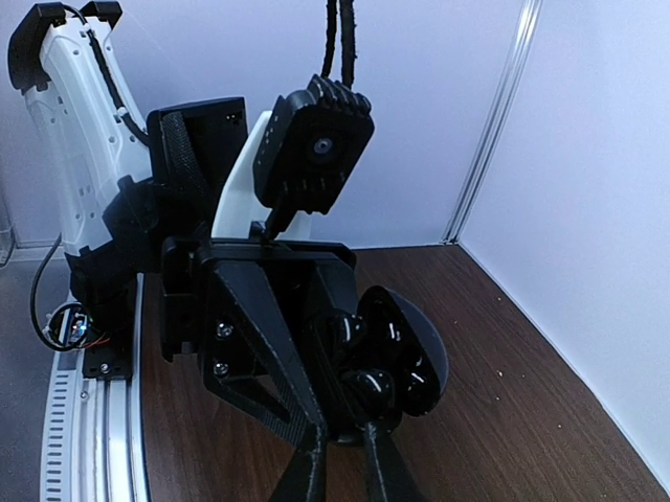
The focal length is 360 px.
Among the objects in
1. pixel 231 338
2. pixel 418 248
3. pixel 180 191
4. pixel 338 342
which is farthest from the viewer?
pixel 418 248

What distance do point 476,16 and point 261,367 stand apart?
29.34 inches

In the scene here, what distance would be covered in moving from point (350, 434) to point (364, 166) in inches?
25.44

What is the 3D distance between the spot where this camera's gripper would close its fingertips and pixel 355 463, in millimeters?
332

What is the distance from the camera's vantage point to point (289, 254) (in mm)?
162

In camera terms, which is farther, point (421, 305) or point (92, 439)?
point (421, 305)

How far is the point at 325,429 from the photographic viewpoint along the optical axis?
99mm

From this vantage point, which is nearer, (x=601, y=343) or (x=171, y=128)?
(x=171, y=128)

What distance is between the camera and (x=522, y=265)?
0.708 metres

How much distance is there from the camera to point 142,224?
226 millimetres

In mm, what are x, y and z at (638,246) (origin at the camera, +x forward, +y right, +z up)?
(465, 516, 4)

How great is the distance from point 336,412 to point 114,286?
371mm

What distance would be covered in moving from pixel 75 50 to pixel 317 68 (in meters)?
0.411

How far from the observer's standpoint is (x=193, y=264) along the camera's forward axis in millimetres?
145

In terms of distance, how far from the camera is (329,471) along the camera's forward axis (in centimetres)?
34.7

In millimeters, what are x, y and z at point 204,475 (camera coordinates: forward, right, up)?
(308, -145, -242)

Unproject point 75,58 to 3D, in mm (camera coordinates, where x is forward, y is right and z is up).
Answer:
(205, -216, 156)

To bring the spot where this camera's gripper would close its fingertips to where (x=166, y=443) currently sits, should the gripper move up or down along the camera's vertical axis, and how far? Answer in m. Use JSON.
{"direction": "down", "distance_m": 0.164}

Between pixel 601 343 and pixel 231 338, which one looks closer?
pixel 231 338

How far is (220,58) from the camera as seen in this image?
0.476m

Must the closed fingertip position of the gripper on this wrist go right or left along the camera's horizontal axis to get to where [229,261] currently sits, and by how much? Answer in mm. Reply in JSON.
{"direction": "left", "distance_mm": 46}

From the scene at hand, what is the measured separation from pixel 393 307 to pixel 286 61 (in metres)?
0.528

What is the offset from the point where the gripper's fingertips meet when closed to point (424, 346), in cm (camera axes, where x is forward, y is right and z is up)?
(1.3, 2.4, 2.4)

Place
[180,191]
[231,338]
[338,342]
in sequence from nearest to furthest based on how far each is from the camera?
[338,342]
[231,338]
[180,191]

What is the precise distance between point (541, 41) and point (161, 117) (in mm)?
781

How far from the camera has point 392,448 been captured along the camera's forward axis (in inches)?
2.96

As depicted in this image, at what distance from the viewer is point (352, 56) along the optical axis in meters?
0.140
